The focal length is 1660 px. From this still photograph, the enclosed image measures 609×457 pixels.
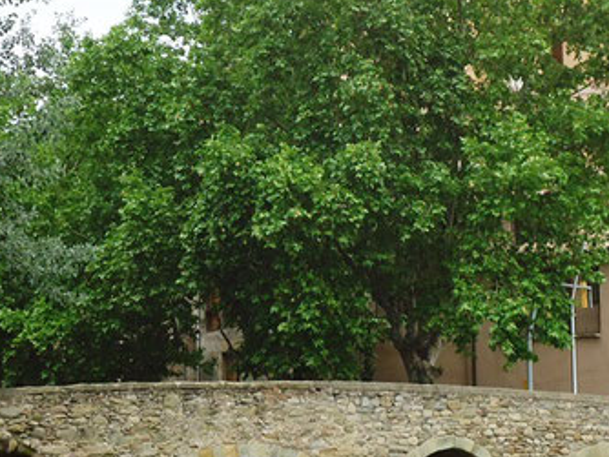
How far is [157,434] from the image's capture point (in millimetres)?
23892

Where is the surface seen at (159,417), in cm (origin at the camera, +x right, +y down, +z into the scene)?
(-209, 273, 2398)

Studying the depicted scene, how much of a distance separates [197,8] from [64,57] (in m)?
15.4

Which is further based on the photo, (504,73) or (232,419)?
(504,73)

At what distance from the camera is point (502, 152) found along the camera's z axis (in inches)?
1174

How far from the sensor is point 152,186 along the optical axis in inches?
1246

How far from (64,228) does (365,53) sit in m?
7.41

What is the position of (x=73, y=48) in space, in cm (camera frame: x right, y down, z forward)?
(-480, -376, 3443)

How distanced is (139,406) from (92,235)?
10.4 metres

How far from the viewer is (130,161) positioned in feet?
108

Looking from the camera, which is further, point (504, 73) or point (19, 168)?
point (504, 73)

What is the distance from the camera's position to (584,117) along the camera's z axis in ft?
102

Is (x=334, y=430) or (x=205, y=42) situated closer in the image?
(x=334, y=430)

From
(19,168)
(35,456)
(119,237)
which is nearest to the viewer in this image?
(19,168)

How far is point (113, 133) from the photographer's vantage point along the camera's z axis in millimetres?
32450

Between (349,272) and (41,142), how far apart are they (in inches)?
536

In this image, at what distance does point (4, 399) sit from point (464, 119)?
38.2ft

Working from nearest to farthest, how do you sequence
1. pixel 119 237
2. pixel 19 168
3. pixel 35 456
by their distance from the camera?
pixel 19 168 < pixel 35 456 < pixel 119 237

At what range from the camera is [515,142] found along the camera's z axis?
97.6ft

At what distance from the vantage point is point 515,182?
96.8 feet

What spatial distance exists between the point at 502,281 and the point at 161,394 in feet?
29.1

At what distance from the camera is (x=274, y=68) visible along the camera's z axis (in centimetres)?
3119

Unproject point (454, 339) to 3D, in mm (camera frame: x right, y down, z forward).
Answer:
(2800, 2068, 30965)
